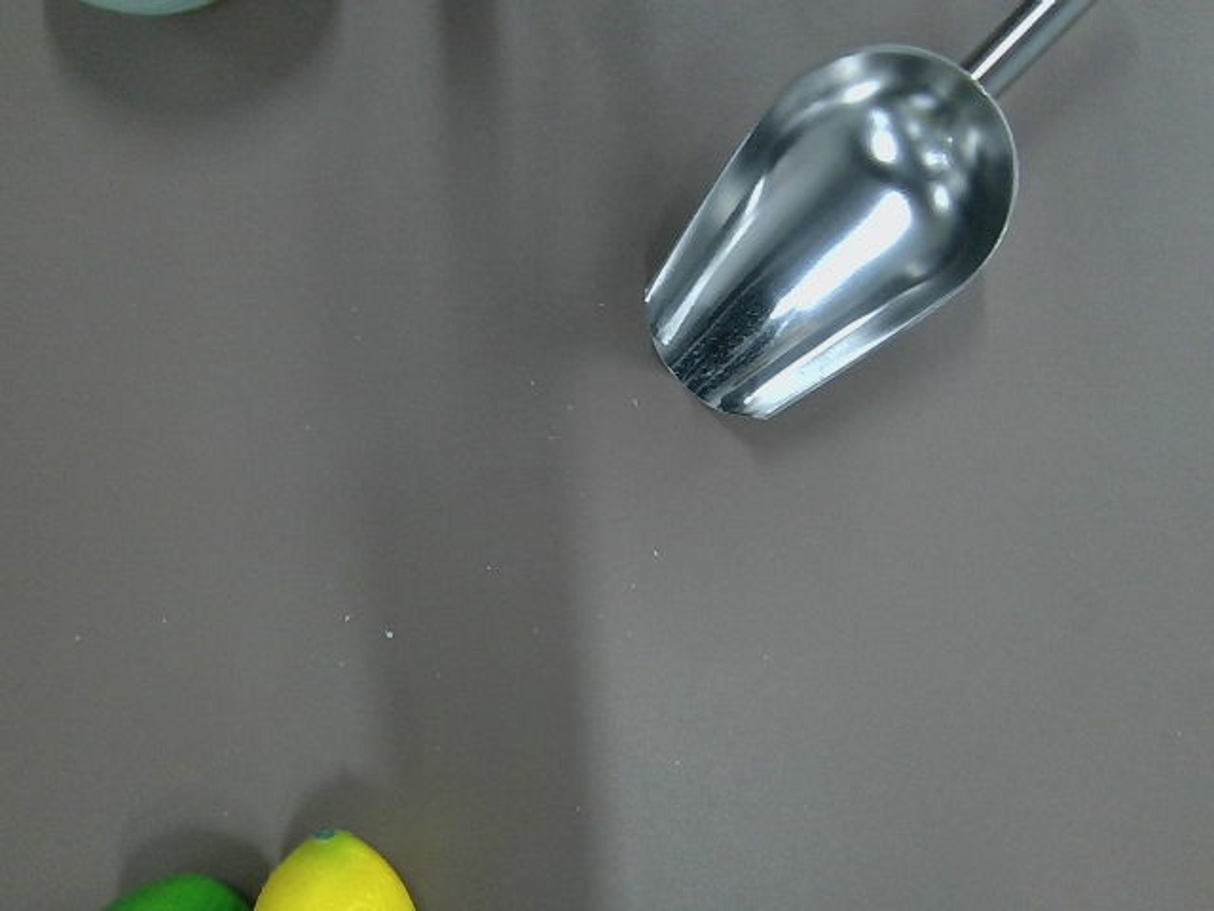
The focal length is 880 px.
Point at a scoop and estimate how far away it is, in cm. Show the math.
Location: (835, 228)
Edges: (774, 102), (979, 266)
Size in the image = sqrt((979 - 774)**2 + (266 - 102)**2) = 263 px
True size ~ 9.7 cm
Distance = focal length * true size / size in the image = 880 * 9.7 / 263 = 32.5 cm
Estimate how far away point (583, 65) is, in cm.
36.3
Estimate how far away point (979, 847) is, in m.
0.349
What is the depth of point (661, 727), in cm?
36.0
